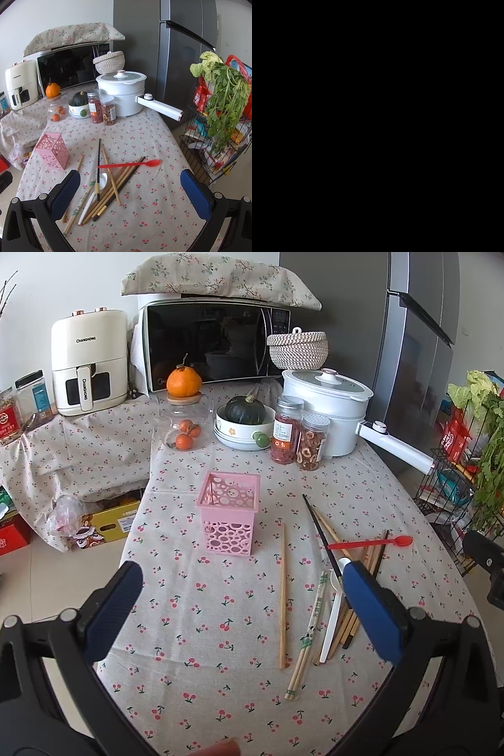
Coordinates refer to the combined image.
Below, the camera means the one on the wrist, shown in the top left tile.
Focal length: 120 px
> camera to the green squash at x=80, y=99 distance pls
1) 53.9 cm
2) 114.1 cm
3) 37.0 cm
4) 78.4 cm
1) 53.9 cm
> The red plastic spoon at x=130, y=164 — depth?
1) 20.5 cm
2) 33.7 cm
2) 33.7 cm
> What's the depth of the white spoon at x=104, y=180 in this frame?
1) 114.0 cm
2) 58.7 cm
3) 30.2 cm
3) 30.2 cm
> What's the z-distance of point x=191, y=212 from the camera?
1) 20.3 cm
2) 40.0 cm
1) 20.3 cm
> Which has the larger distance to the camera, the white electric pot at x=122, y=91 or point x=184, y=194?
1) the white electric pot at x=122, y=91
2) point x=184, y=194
1) the white electric pot at x=122, y=91
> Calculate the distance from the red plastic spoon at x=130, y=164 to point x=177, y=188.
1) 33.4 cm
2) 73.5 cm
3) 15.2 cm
3) 15.2 cm
